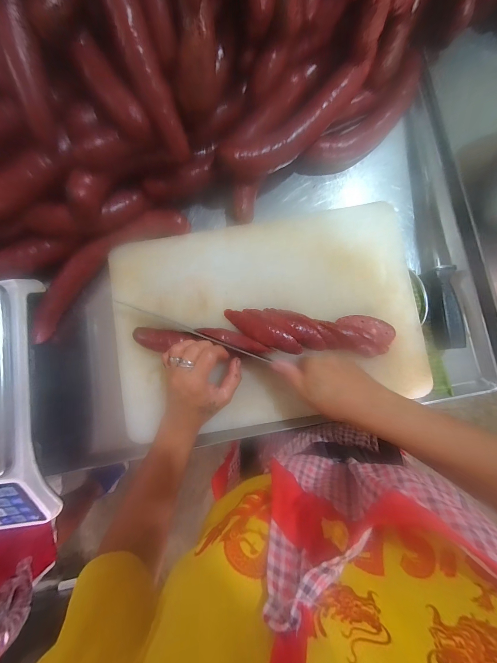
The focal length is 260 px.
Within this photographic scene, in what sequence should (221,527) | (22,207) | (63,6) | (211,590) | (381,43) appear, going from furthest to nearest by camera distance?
(381,43) > (22,207) > (63,6) > (221,527) > (211,590)

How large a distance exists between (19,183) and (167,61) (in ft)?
0.728

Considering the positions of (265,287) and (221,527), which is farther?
(265,287)

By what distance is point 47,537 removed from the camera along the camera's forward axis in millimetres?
635

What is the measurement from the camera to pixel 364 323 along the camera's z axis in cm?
35.9

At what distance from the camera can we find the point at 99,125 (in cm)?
30.8

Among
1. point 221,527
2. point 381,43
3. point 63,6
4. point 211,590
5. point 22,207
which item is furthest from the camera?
point 381,43

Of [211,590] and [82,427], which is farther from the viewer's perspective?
[82,427]

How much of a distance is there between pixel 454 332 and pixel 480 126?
45.4 cm

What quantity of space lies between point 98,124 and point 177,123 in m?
0.094

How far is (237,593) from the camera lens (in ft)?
0.517

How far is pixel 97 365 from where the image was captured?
0.490 metres

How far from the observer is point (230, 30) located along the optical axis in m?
0.316

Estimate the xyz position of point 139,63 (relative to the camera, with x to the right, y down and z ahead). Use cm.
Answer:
(-11.4, -28.0, 27.0)

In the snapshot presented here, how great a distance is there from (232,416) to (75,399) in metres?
0.286

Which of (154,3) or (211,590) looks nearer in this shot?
(211,590)

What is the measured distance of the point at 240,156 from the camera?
344mm

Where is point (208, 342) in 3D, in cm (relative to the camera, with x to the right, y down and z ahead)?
(-5.1, 1.4, 32.5)

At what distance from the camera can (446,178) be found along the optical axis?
384 mm

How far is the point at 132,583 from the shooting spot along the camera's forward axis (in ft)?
0.730

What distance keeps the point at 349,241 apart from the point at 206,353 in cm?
26.5

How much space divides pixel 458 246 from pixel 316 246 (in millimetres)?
218

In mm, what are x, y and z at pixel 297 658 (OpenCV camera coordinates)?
(25, 163, 129)
